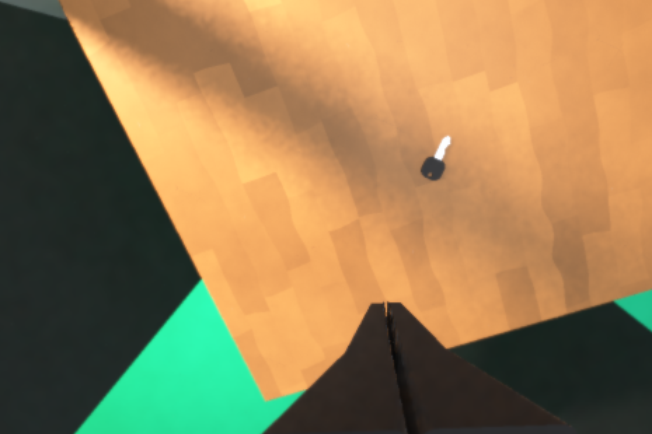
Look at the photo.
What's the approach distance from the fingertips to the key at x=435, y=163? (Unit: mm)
199 mm
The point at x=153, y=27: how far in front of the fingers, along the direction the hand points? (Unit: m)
0.204 m
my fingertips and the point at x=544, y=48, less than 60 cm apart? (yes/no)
yes
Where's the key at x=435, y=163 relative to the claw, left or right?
right
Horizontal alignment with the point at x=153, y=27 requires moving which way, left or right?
left
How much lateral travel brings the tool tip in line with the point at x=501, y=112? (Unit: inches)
4.2 in to the right
